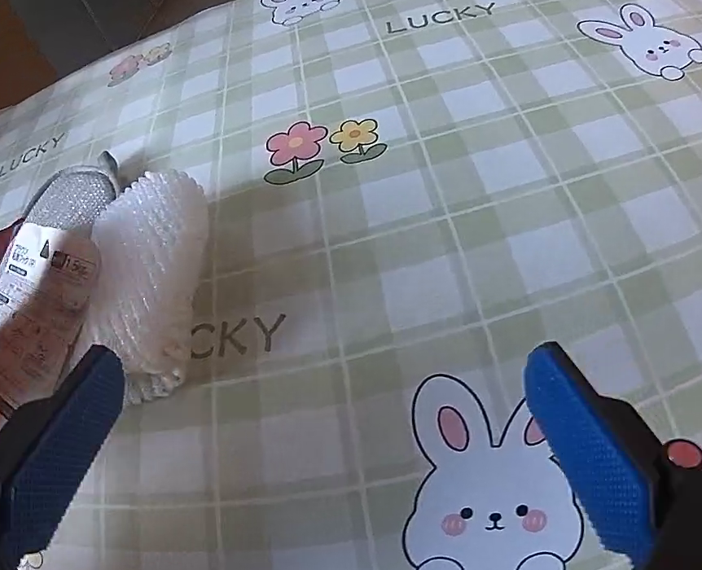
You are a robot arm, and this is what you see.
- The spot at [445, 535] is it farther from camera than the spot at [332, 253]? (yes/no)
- no
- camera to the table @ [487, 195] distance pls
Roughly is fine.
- about 256mm
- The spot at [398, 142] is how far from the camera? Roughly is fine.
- about 291mm
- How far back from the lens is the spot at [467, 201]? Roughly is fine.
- about 257mm
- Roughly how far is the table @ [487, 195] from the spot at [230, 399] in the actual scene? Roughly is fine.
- about 166mm
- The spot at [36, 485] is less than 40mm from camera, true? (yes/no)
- no
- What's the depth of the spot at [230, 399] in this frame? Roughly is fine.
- about 231mm
